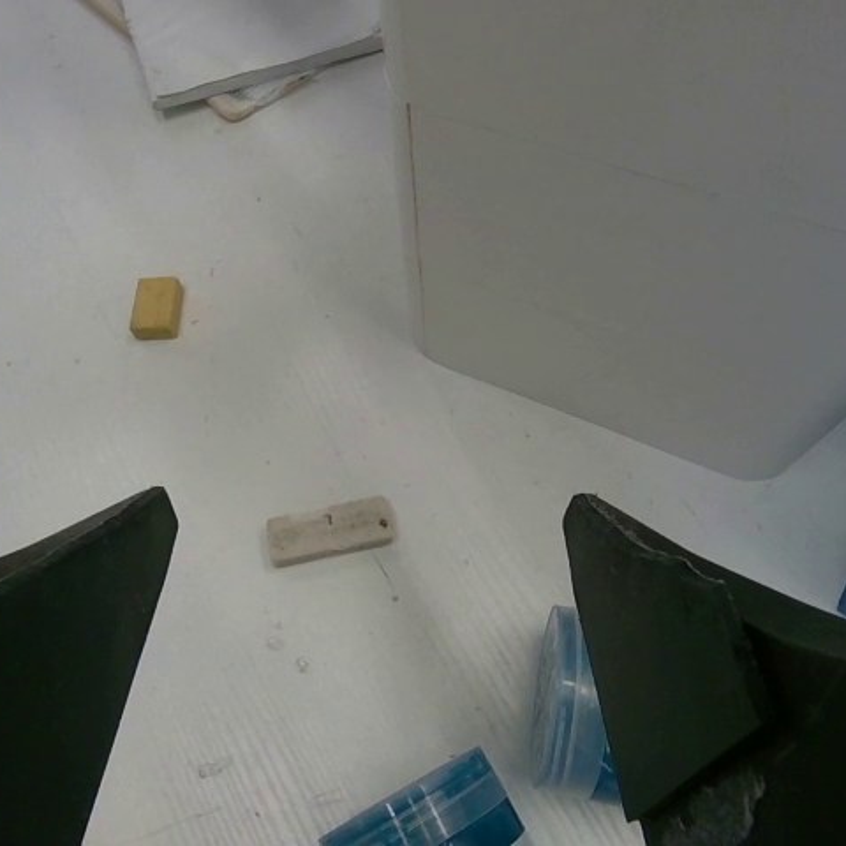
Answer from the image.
**Which way, right or left in the image, would the yellow block at (155, 318) be shoved if the small white speckled block at (363, 524) were pushed straight into it?**
Left.

**Does moving the yellow block at (155, 318) to the image centre require decreasing its x-coordinate?**
No.

